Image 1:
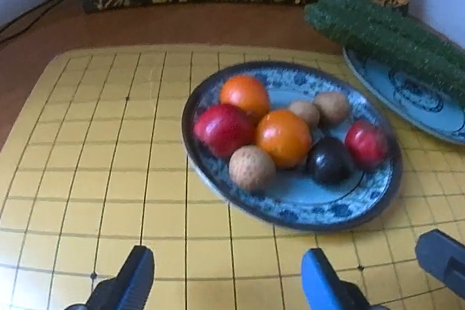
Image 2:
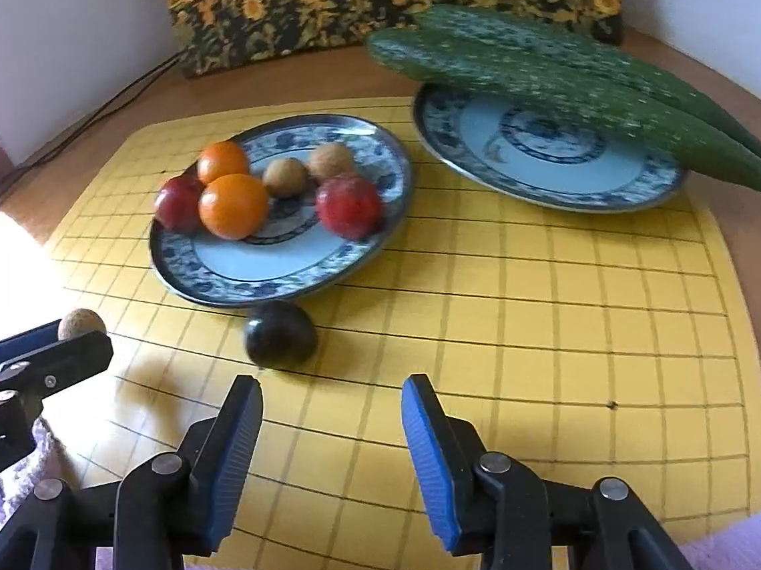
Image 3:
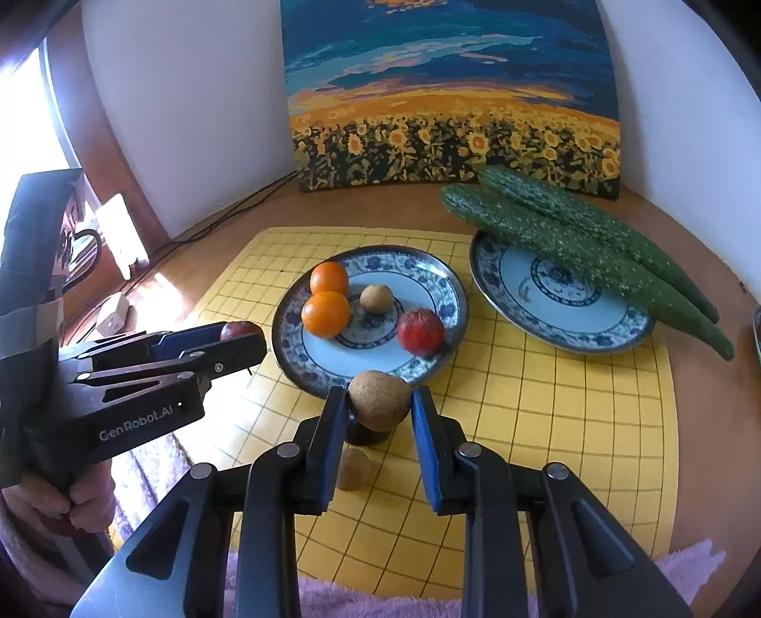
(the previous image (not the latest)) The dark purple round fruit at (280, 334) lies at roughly fifteen centimetres from the camera.
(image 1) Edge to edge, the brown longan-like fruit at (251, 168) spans two centimetres.
